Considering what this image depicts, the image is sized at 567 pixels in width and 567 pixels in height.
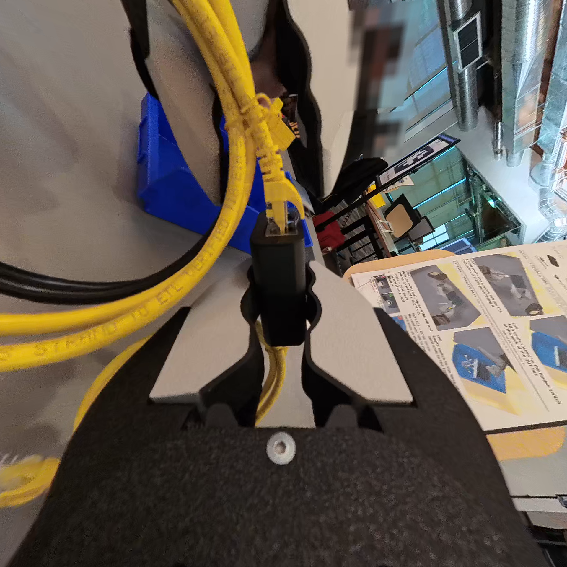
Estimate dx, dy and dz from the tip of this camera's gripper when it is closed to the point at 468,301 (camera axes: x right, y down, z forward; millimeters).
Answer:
(325, 42, 274)

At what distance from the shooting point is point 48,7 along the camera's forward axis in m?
0.34

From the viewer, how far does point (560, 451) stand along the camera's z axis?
12.148ft

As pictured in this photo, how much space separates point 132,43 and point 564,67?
436.8 cm

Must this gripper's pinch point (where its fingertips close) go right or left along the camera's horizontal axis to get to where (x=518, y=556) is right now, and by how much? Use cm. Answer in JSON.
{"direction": "right", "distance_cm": 3.9}

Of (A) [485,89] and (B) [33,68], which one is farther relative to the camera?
(A) [485,89]

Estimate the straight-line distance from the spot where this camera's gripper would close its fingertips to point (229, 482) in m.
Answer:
0.11

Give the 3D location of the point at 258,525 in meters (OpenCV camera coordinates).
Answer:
(-0.004, 0.040, 0.040)

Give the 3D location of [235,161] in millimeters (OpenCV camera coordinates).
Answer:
(-17, -42, 83)

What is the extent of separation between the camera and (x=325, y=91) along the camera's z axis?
0.10 metres

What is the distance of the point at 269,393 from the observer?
133 mm

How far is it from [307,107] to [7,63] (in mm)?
395

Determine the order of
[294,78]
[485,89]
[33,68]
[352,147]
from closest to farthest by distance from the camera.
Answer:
[294,78], [352,147], [33,68], [485,89]

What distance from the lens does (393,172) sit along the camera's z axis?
3.456ft

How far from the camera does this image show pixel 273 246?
0.293ft

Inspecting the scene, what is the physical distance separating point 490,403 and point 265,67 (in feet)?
1.56

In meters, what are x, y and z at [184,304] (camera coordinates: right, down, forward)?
(-0.130, 0.027, 0.311)

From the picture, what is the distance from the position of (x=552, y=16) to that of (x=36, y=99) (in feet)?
15.30

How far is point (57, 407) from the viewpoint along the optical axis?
0.18 meters

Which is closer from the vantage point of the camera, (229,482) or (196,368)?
(229,482)

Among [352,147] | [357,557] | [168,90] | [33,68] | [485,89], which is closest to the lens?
[357,557]

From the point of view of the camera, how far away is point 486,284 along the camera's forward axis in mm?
427

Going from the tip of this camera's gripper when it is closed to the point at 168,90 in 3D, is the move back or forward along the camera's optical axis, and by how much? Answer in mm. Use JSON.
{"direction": "back", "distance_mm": 53}

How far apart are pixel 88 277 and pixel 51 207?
81 millimetres

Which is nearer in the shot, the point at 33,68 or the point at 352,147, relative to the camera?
the point at 352,147

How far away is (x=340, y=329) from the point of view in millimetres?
83

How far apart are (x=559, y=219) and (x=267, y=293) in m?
5.59
